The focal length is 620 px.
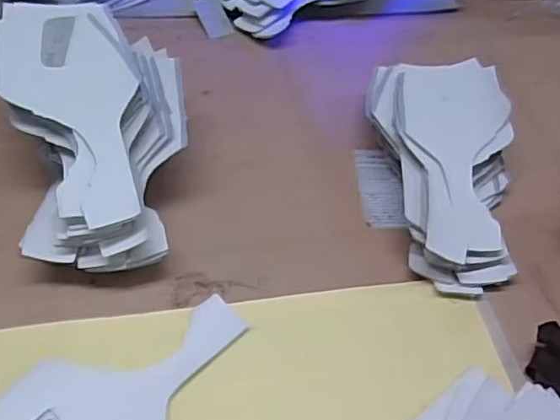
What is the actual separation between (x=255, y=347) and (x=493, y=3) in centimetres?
51.5

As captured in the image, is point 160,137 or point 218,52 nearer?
point 160,137

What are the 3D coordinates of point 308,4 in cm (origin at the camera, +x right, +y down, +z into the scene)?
(3.0, -21.8, 66.5)

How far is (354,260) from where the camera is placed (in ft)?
1.564

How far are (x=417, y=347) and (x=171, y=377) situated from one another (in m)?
0.168

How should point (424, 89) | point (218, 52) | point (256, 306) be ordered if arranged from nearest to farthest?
1. point (256, 306)
2. point (424, 89)
3. point (218, 52)

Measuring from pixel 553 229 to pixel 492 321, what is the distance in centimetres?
11.0

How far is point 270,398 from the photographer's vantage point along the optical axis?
0.401 meters

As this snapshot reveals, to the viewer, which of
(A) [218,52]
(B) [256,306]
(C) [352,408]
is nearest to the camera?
(C) [352,408]

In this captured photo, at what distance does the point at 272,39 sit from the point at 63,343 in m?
0.382

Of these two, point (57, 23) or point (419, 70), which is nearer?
point (57, 23)

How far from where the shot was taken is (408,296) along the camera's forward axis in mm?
460

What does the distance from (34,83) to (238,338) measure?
23.3cm

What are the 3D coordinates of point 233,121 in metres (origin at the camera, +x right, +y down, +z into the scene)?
(-0.042, -0.079, 0.554)

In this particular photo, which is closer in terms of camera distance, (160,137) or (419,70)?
(160,137)

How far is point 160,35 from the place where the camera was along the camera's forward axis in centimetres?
65.5

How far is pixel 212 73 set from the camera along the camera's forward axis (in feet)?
2.000

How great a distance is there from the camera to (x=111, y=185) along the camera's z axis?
418 mm

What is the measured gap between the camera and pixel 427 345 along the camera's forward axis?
1.427 feet

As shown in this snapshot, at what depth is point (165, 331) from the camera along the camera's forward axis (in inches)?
16.64

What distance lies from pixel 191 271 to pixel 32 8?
0.789 feet

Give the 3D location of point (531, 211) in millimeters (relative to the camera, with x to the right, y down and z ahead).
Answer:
(209, 1, 521)

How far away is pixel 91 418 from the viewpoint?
382 millimetres
